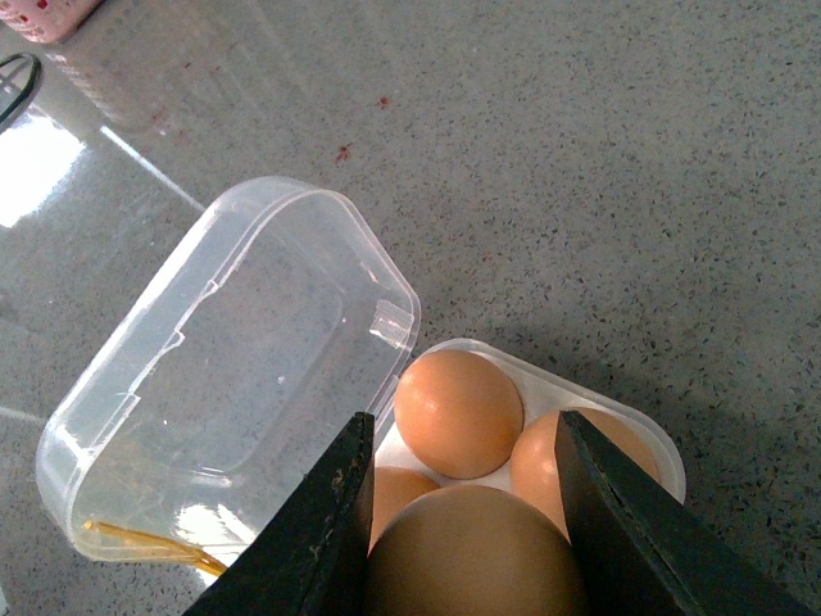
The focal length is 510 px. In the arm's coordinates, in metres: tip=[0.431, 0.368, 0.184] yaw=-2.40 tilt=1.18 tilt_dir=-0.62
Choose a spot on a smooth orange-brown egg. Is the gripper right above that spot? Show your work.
Smooth orange-brown egg: pixel (475, 553)
Going straight down, the gripper lands at: (519, 490)
Error right in the image ≈ 0.007 m (as if seen from straight overhead; perspective puts the point's pixel left of the landing spot)
Error up in the image ≈ -0.025 m
Image right, in the arm's axes = (cos(yaw), sin(yaw)) = (cos(-2.40), sin(-2.40)) = (-0.737, -0.675)
Image up, in the arm's axes = (-sin(yaw), cos(yaw)) = (0.675, -0.737)
Move = error right × image right + error up × image up = 0.007 × (-0.737, -0.675) + (-0.025) × (0.675, -0.737) = (-0.022, 0.014) m
New position = tip + move = (0.431, 0.368) + (-0.022, 0.014) = (0.409, 0.382) m
Length of the move = √((-0.022)² + 0.014²) = 0.026 m
Lined up (within 0.02 m)? 0.026 ≥ 0.02, so no
